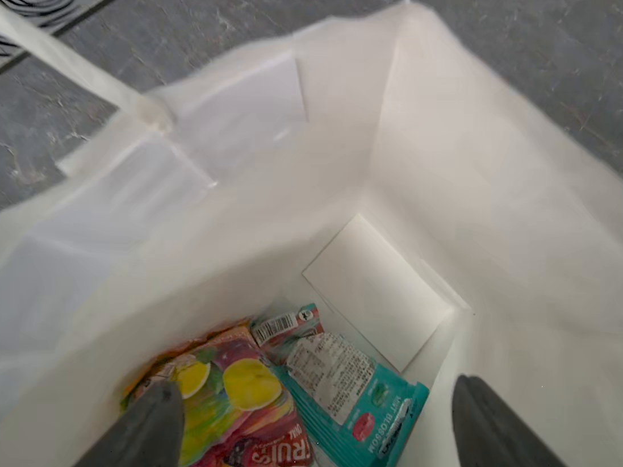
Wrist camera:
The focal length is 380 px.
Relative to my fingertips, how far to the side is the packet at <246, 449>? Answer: left by 4.0 centimetres
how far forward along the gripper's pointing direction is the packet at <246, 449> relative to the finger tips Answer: 6.2 centimetres
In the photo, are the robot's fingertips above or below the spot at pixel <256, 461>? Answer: above
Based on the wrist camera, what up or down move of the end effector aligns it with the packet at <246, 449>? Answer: down by 12.8 centimetres
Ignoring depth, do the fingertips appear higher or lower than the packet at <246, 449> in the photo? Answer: higher
